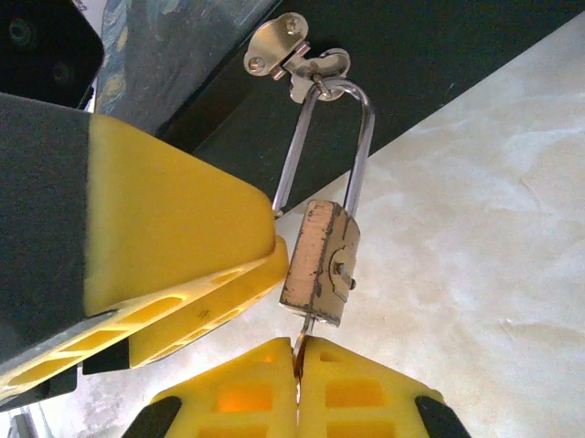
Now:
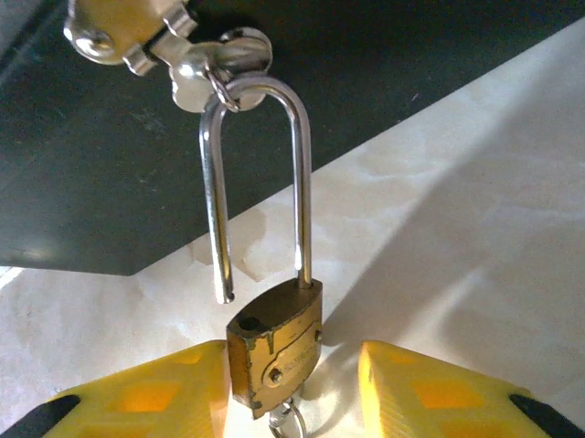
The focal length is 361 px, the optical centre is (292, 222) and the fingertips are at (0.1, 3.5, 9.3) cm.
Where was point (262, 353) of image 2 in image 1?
[339, 231]
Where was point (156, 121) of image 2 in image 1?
[277, 111]
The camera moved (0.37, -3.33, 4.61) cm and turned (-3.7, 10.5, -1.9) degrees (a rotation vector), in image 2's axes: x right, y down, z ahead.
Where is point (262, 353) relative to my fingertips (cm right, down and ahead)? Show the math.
In image 1: (339, 231)
Lens distortion: small
Corrected for the turn = (339, 231) rotated by (3.7, -10.5, 1.9) degrees = (273, 208)
Parallax in y = 208 - 353 = -145 px
Pixels from centre = 208 - 222 = -14 px
Depth = (focal length * move down - pixels from centre * move ahead) / parallax = (361 * (-3.33) - (-14) * 4.61) / (-145) = (-1202.13 - (-64.54)) / (-145) = -1137.59 / (-145) = 7.8 cm
Right of the camera = (x - centre x) * depth / focal length = (262 - 292) * 7.8 / 361 = -0.6 cm
Down from the camera = (y - centre y) * depth / focal length = (353 - 222) * 7.8 / 361 = 2.8 cm
Offset = (right, down, depth) - fingertips = (-0.6, 2.8, 7.8) - (0.1, 3.5, 9.3) = (-0.7, -0.7, -1.5) cm
Would the fingertips close on that exact spot? maybe
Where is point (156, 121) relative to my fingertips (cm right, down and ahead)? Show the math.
In image 1: (277, 111)
Lens distortion: small
Corrected for the turn = (277, 111) rotated by (3.7, -10.5, 1.9) degrees = (213, 80)
Parallax in x = 213 - 156 = 57 px
Pixels from centre = 213 - 292 = -79 px
Depth = (focal length * move right - pixels from centre * move ahead) / parallax = (361 * 0.37 - (-79) * 4.61) / 57 = (133.57 - (-364.19)) / 57 = 497.76 / 57 = 8.7 cm
Right of the camera = (x - centre x) * depth / focal length = (156 - 292) * 8.7 / 361 = -3.3 cm
Down from the camera = (y - centre y) * depth / focal length = (121 - 222) * 8.7 / 361 = -2.4 cm
Offset = (right, down, depth) - fingertips = (-3.3, -2.4, 8.7) - (0.1, 3.5, 9.3) = (-3.4, -5.9, -0.6) cm
Would the fingertips close on that exact spot? no
